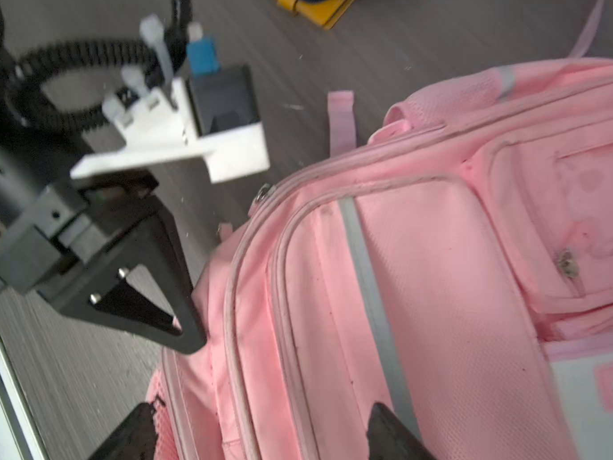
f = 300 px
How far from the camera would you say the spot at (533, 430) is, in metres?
The spot at (533, 430) sits 0.175 m from the camera.

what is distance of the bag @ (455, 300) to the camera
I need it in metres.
The distance from the camera to the bag @ (455, 300) comes out to 0.184 m.

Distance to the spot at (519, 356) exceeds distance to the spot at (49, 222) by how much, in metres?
The distance from the camera to the spot at (519, 356) exceeds that to the spot at (49, 222) by 0.077 m.

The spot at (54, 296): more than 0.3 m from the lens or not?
Nope

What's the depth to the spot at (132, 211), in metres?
In this image, the depth of the spot at (132, 211) is roughly 0.135 m.

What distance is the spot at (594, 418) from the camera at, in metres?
The spot at (594, 418) sits 0.186 m from the camera.

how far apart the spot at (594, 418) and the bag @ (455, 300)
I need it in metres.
A string stretched from the spot at (594, 418) to the bag @ (455, 300) would measure 0.095 m.

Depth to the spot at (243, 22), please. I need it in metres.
The depth at the spot at (243, 22) is 0.348 m.

